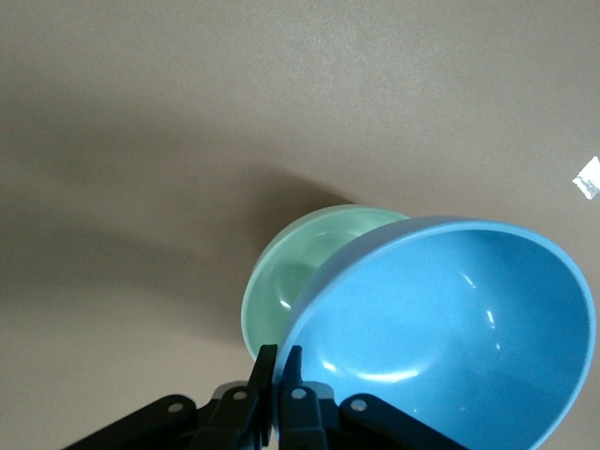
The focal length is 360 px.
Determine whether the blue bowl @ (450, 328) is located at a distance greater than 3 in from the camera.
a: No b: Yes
b
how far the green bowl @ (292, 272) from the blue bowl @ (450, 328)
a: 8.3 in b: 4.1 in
b
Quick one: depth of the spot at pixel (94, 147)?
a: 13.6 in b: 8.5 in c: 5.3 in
b
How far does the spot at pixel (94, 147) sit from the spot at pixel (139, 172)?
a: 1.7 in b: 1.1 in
b
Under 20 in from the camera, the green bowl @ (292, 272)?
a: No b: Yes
b
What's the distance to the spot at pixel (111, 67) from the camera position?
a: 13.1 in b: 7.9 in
b
